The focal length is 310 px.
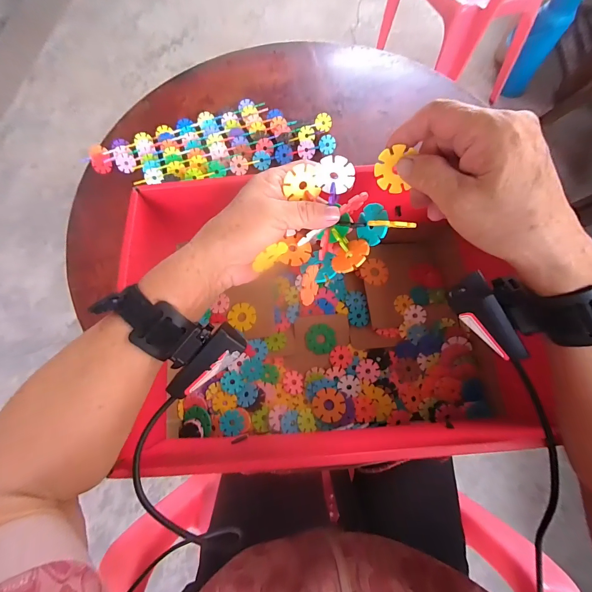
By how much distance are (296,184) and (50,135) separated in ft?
4.881

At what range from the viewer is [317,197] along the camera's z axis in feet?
0.838

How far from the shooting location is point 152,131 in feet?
1.839

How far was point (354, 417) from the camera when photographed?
40.3 cm

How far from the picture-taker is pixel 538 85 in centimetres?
121.7

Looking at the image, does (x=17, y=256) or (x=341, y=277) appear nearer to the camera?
(x=341, y=277)

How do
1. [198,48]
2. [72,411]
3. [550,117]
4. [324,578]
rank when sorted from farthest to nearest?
[198,48]
[550,117]
[324,578]
[72,411]

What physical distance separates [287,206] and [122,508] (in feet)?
3.233

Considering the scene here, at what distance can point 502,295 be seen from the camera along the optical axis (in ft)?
0.756

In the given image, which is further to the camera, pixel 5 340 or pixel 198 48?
pixel 198 48

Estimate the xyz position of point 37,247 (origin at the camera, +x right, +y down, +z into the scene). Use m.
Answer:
(-0.940, -0.176, 1.121)

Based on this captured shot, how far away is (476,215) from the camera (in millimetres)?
177

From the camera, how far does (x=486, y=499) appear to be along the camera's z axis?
0.779m

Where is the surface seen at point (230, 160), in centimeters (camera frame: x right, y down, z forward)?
(-11.6, -24.1, 54.8)

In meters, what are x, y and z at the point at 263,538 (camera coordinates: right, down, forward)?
(-0.050, 0.368, 0.469)

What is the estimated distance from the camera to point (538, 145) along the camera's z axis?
0.165 metres

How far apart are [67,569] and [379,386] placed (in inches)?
13.23

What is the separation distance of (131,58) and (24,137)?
1.829 feet

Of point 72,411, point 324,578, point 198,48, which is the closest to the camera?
point 72,411

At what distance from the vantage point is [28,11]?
1475mm

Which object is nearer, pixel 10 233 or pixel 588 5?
pixel 10 233

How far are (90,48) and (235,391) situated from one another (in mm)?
1732

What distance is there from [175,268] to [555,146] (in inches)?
59.97
